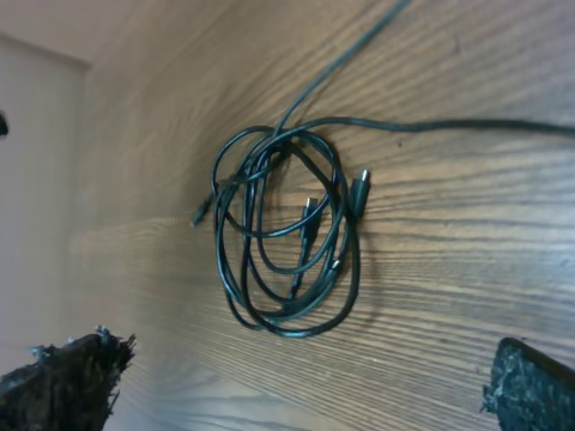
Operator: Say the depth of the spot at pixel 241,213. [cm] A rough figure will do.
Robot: 36
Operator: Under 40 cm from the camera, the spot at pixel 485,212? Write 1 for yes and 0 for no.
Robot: 1
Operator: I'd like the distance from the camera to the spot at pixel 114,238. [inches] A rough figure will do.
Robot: 26
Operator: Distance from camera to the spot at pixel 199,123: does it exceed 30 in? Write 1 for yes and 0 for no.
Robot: 0
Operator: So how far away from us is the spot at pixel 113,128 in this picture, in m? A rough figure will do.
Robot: 0.71
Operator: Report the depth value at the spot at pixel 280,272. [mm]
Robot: 300
